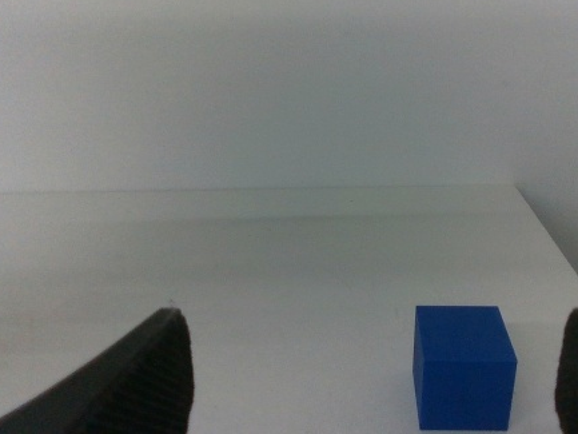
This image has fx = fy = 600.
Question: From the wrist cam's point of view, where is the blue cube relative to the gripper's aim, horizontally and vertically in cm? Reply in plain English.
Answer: Relative to where the gripper currently aims, the blue cube lies 5.7 cm to the right and 11.9 cm down.

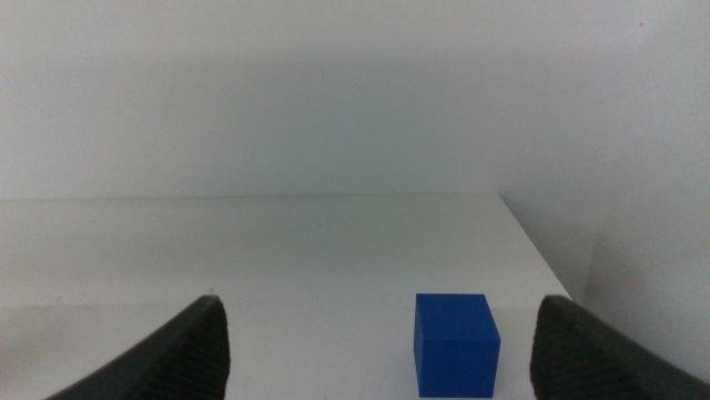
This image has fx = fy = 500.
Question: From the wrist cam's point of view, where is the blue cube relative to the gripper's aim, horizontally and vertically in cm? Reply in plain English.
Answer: Relative to where the gripper currently aims, the blue cube lies 5.7 cm to the right and 11.8 cm down.

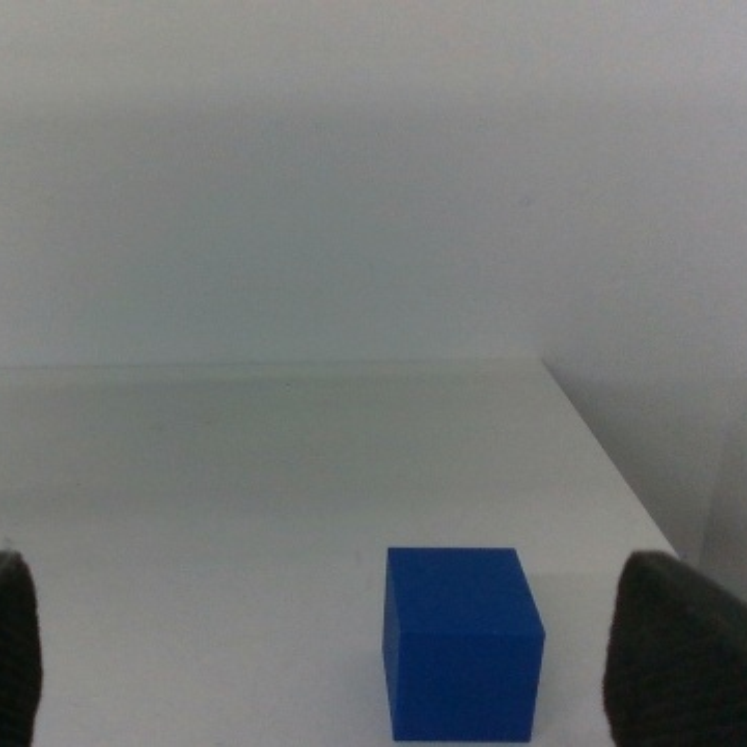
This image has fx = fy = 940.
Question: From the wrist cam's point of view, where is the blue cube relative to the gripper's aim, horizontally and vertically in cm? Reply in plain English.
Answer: Relative to where the gripper currently aims, the blue cube lies 5.6 cm to the right and 11.7 cm down.

